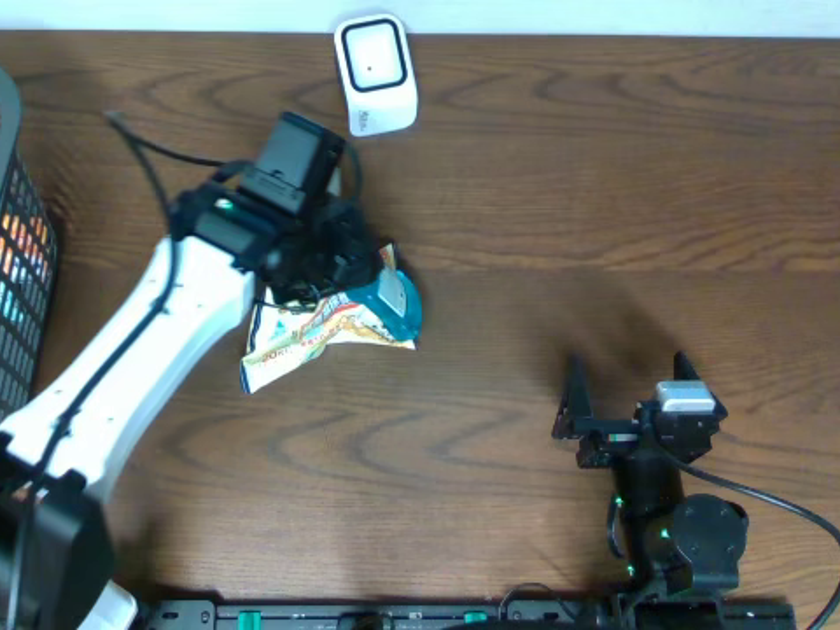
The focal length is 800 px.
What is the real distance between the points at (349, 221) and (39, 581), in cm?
38.8
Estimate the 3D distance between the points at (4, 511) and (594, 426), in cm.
48.4
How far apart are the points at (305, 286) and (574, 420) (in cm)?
26.5
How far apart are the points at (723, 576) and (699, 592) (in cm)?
3.4
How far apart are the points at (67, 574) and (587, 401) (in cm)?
47.5
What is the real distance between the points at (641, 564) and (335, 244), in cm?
37.1
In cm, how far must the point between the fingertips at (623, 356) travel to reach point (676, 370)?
5.0
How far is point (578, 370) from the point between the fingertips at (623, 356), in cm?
5.6
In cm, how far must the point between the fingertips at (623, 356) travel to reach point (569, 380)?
5.8
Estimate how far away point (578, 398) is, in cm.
71.7
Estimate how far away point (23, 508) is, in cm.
48.1
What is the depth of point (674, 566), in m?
0.616
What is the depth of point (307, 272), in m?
0.660
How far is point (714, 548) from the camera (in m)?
0.590
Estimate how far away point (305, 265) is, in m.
0.650
